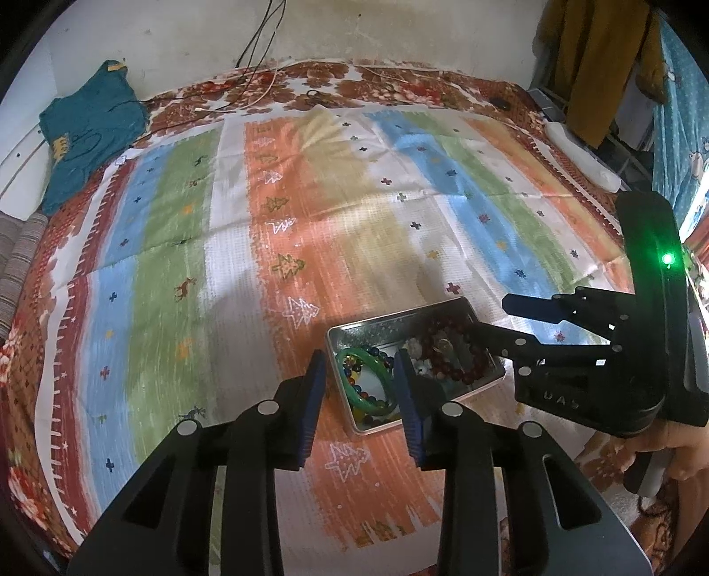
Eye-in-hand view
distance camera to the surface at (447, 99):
74.3 centimetres
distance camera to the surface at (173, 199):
36.9 centimetres
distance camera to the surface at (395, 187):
43.1 centimetres
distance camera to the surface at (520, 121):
78.2 centimetres
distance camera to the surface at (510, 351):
14.3 centimetres
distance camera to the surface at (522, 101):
79.3 centimetres
